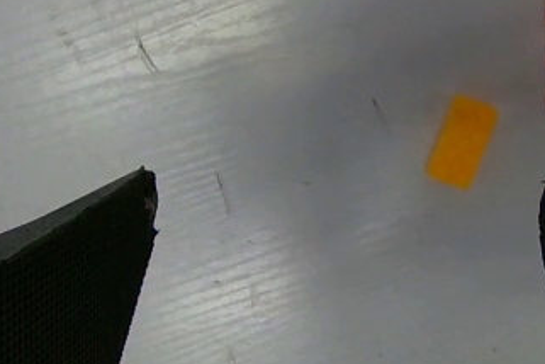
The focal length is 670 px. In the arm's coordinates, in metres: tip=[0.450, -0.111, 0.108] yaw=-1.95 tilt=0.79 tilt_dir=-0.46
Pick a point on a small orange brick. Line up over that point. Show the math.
Small orange brick: pixel (460, 140)
Where the gripper would land: (335, 128)
Gap right in the picture: about 0.045 m
Gap up in the picture: about -0.003 m
Picture right, in the arm's axes = (cos(yaw), sin(yaw)) = (cos(-1.95), sin(-1.95)) = (-0.370, -0.929)
Picture up, in the arm's axes = (-sin(yaw), cos(yaw)) = (0.929, -0.370)
Move = gap right * picture right + gap up * picture up = 0.045 * (-0.370, -0.929) + (-0.003) * (0.929, -0.370) = (-0.019, -0.041) m
New position = tip + move = (0.450, -0.111) + (-0.019, -0.041) = (0.431, -0.152) m
Length of the move = sqrt((-0.019)^2 + (-0.041)^2) = 0.045 m
Already lined up (within 0.02 m)? 0.045 >= 0.02, so no
